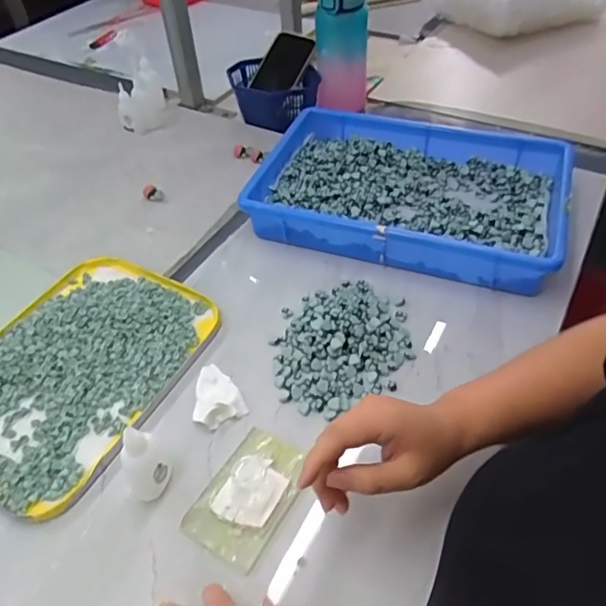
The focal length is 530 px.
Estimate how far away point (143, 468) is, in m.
0.413
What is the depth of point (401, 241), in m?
0.638
